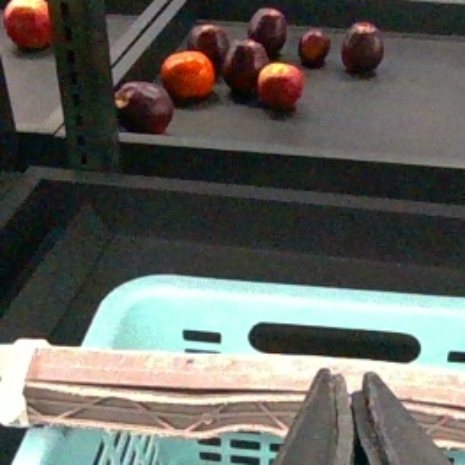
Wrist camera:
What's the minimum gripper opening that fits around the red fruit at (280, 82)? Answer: 7.2cm
